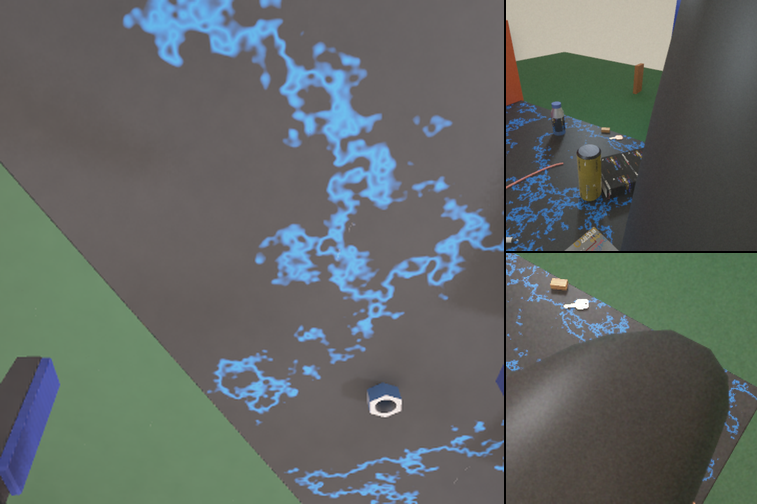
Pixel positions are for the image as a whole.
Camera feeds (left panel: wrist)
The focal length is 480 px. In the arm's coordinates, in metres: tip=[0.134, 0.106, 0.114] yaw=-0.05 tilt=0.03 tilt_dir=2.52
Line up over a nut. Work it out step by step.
Nut: at (384, 405)
Going straight down, the gripper lands at: (270, 236)
Error right in the image ≈ 0.051 m
Error up in the image ≈ -0.085 m
Image right, in the arm's axes = (cos(yaw), sin(yaw)) = (cos(-0.05), sin(-0.05)) = (0.999, -0.050)
Image up, in the arm's axes = (-sin(yaw), cos(yaw)) = (0.050, 0.999)
Move = error right × image right + error up × image up = 0.051 × (0.999, -0.050) + (-0.085) × (0.050, 0.999) = (0.047, -0.087) m
Target = tip + move = (0.134, 0.106) + (0.047, -0.087) = (0.181, 0.019) m
Distance to move = √(0.047² + (-0.087)²) = 0.099 m
Lined up before moving (within 0.02 m)? 0.099 ≥ 0.02, so no
